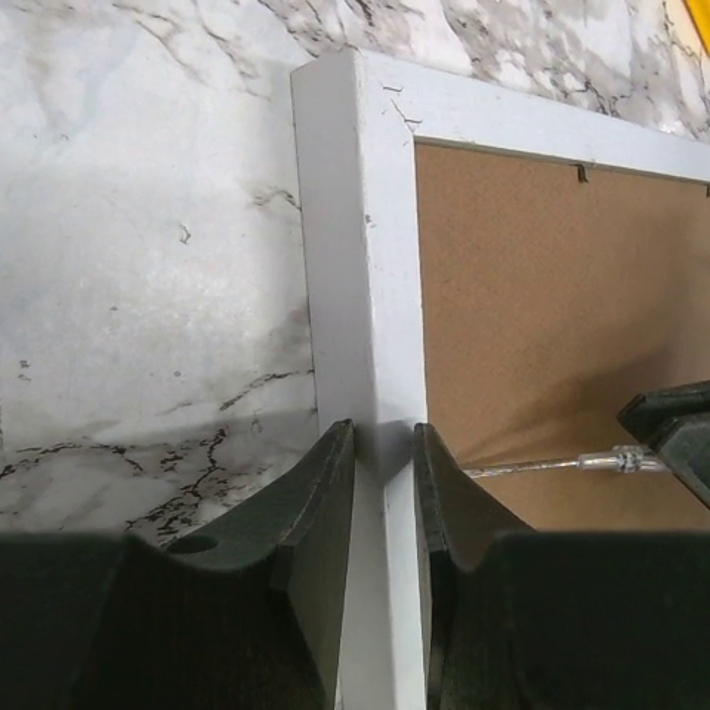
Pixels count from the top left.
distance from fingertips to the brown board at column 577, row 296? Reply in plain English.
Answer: Straight-line range from the fingertips to the brown board: 105 mm.
